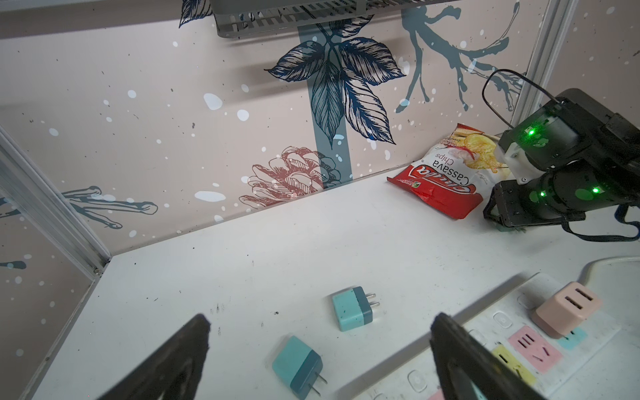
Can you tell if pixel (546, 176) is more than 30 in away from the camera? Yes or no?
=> no
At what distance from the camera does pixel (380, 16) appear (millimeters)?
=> 481 mm
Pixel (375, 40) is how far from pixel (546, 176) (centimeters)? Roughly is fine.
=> 40 cm
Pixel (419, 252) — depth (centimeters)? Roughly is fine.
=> 39 cm
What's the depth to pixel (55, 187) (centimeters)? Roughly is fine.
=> 44 cm
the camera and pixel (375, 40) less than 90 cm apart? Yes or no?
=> yes
